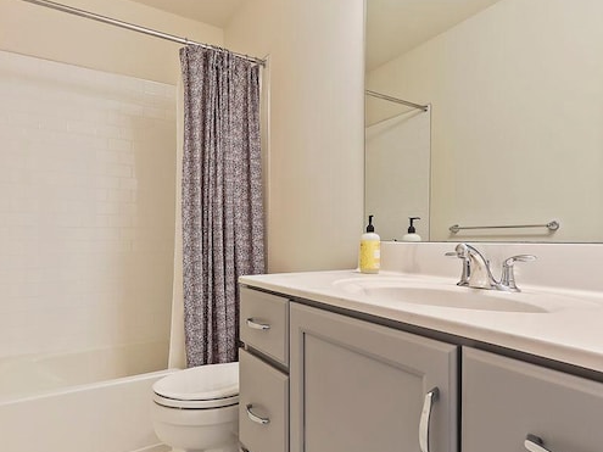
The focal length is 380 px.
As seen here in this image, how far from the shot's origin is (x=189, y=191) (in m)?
1.87

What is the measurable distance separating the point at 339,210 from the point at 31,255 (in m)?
1.75

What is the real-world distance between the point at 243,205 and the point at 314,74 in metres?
0.73

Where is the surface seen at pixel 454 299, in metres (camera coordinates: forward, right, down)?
(1.02, 0.39, 0.19)

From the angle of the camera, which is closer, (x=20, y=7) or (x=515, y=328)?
(x=515, y=328)

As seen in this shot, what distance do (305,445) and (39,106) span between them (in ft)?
7.50

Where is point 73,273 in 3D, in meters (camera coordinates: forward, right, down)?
(2.16, -1.37, 0.29)

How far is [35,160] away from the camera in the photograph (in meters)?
2.07

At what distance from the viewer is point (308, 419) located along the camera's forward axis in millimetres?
865

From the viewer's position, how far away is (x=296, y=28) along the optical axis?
1.87 m

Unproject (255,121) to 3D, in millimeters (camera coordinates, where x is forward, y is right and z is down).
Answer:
(2085, -261, -572)

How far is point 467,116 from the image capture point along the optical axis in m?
1.23

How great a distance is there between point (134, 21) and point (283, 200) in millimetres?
1539

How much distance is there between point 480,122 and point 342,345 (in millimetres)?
818

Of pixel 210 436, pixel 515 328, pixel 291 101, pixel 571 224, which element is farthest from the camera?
pixel 291 101

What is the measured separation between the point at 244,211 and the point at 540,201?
4.41 feet

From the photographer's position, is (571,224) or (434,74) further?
(434,74)

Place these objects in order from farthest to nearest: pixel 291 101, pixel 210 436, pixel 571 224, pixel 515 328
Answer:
pixel 291 101
pixel 210 436
pixel 571 224
pixel 515 328

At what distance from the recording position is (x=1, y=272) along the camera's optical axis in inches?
76.4

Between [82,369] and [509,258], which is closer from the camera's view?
[509,258]

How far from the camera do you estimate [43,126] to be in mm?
2101

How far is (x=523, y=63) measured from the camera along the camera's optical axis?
1074 millimetres

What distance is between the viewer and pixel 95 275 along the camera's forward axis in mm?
2234
